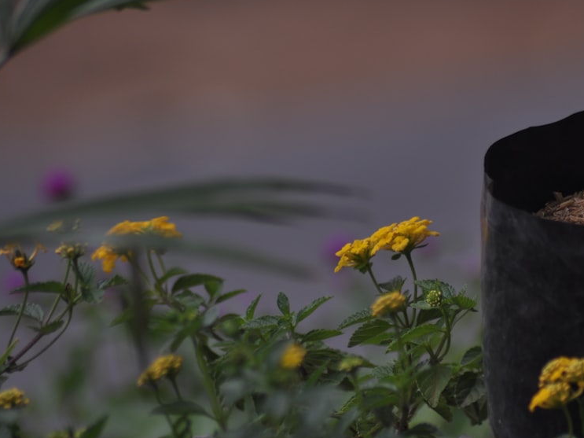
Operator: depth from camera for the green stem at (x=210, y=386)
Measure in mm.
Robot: Around 735 mm.
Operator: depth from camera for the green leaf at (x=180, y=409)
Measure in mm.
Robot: Around 657 mm.
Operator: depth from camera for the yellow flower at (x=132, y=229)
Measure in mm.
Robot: Around 803 mm.
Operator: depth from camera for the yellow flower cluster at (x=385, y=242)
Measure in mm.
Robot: Around 799 mm.
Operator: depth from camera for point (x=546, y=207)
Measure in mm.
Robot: Around 816 mm.
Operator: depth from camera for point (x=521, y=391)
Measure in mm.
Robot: Around 734 mm.
